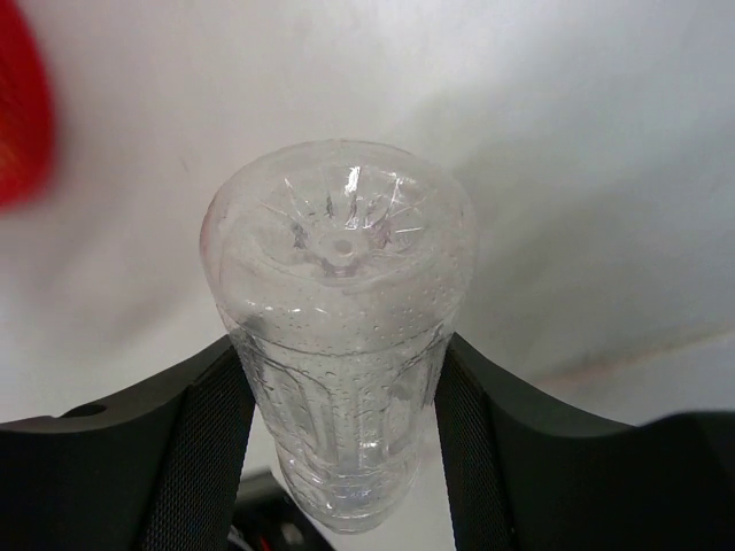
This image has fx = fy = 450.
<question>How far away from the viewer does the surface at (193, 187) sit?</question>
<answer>The depth is 0.255 metres.</answer>
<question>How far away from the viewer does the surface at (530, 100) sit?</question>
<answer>The depth is 0.178 metres.</answer>
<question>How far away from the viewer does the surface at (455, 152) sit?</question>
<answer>The depth is 0.197 metres.</answer>
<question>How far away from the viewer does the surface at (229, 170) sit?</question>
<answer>The depth is 0.241 metres.</answer>
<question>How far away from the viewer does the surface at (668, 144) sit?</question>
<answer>The depth is 0.168 metres.</answer>
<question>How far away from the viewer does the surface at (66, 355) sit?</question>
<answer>The depth is 0.379 metres.</answer>
